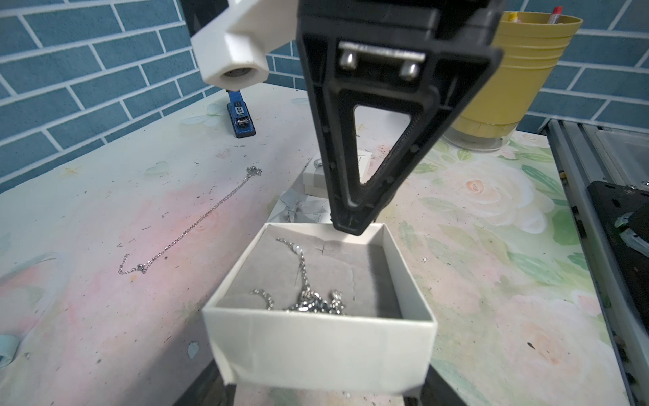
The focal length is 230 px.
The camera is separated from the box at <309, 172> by 28.3 cm.
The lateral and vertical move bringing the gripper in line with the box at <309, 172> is 1.0 cm to the left and 0.6 cm up.
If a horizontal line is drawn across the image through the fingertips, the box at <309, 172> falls above it.
